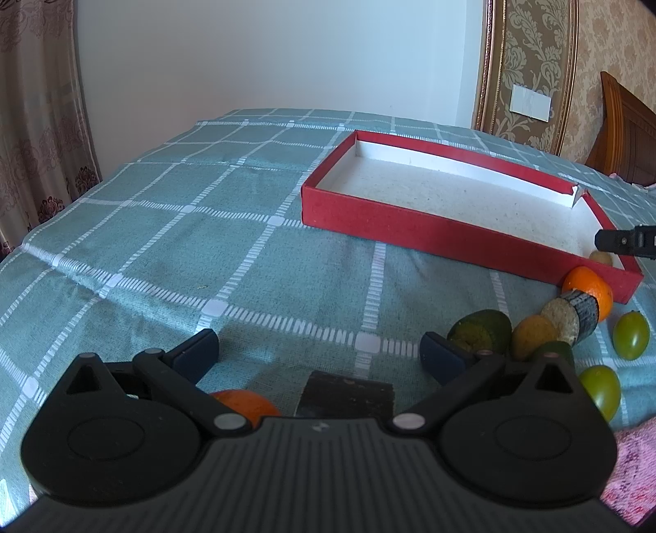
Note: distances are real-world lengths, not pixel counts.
[INFO] line length the point at 105,277 to the point at 458,301: 244 mm
[INFO] the point at 236,286 camera distance: 185 mm
[INFO] the point at 517,169/the point at 105,277 farther from lens: the point at 517,169
[INFO] the point at 495,376 camera depth: 79 mm
[INFO] extra camera distance the point at 495,26 compared to the point at 514,287: 351 mm
